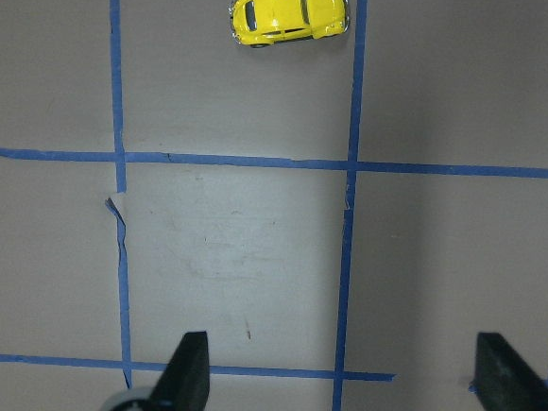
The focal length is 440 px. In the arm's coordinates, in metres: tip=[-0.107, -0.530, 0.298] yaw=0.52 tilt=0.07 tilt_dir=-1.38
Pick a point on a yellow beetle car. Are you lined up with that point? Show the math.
Yellow beetle car: at (284, 14)
Going straight down, the gripper lands at: (323, 192)
Error right in the image ≈ -0.034 m
Error up in the image ≈ 0.172 m
Image right, in the arm's axes = (cos(yaw), sin(yaw)) = (cos(0.52), sin(0.52)) = (0.868, 0.497)
Image up, in the arm's axes = (-sin(yaw), cos(yaw)) = (-0.497, 0.868)
Move = error right × image right + error up × image up = -0.034 × (0.868, 0.497) + 0.172 × (-0.497, 0.868) = (-0.115, 0.132) m
New position = tip + move = (-0.107, -0.530) + (-0.115, 0.132) = (-0.222, -0.398) m
Length of the move = √((-0.115)² + 0.132²) = 0.175 m
Lined up (within 0.02 m)? 0.175 ≥ 0.02, so no
